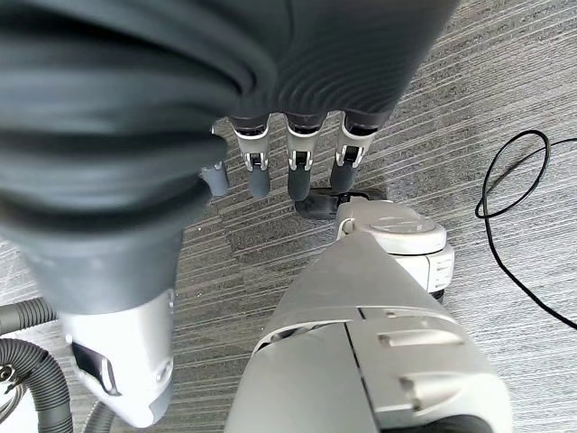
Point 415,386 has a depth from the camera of 7.6 centimetres.
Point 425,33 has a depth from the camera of 6.6 centimetres.
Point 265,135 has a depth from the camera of 13.5 centimetres.
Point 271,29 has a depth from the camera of 5.2 centimetres.
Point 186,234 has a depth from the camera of 75.5 centimetres.
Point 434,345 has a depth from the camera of 8.8 centimetres.
